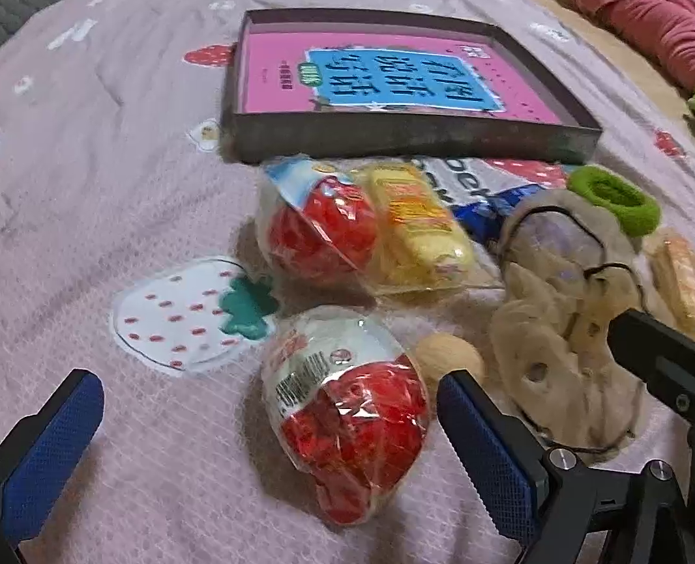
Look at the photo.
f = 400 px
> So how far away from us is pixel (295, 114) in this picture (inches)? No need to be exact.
It's roughly 9 inches from the lens.
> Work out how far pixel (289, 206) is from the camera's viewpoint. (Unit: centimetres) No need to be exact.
16 centimetres or so.
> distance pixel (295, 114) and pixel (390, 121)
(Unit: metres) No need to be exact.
Looks like 0.06 metres.
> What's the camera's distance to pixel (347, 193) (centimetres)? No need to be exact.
Its depth is about 16 centimetres.
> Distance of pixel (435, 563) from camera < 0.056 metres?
no
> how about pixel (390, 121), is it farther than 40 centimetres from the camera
no
